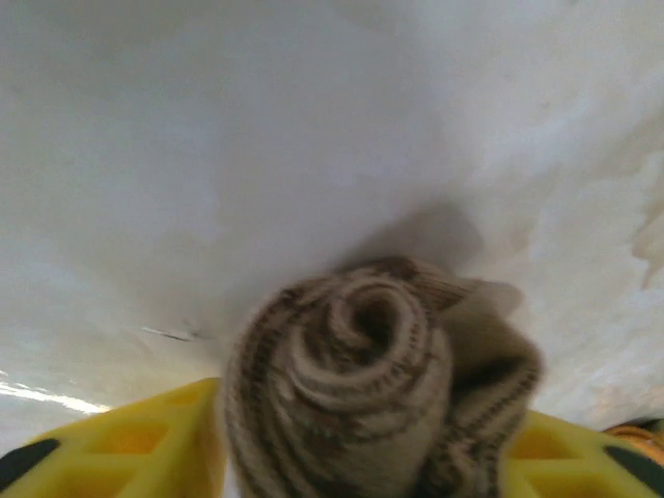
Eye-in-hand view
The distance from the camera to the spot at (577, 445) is 64 mm.
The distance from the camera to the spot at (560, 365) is 154 mm.
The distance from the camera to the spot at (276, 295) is 79 mm.
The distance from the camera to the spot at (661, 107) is 72 mm.
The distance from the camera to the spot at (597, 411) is 223 mm.
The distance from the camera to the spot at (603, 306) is 126 mm.
